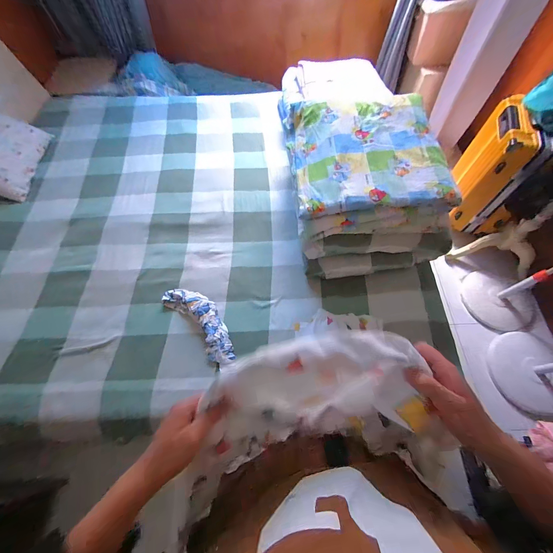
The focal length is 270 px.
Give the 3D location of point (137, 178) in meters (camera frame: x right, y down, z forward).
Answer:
(-0.681, -0.479, 1.298)

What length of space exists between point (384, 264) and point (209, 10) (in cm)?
194.1

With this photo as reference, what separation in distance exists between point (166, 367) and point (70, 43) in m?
1.854

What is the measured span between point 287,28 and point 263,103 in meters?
0.632

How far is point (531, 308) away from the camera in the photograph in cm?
142.6

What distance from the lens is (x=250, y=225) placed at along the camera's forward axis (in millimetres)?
1211

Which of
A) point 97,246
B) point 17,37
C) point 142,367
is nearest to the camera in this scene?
point 142,367

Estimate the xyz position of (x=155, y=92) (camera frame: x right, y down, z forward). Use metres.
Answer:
(-0.775, -1.181, 1.704)

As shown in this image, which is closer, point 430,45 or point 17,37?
point 17,37

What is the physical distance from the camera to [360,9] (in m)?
1.803

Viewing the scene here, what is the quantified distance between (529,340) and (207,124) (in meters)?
2.078

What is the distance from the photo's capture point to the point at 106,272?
42.02 inches

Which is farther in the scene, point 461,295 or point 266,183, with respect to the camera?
point 461,295

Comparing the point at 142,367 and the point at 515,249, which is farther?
the point at 515,249

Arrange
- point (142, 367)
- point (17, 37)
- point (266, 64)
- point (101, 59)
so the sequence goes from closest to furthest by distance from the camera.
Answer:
1. point (142, 367)
2. point (17, 37)
3. point (101, 59)
4. point (266, 64)

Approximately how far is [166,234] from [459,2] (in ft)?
6.725

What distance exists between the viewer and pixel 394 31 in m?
1.769

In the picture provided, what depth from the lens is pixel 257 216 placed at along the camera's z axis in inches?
48.15

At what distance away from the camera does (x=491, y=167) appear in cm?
133.4

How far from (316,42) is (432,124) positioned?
3.230 feet

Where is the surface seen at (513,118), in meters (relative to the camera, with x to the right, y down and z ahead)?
(1.118, -0.745, 1.256)

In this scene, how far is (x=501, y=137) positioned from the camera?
1261 millimetres

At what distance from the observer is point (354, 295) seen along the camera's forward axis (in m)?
1.027
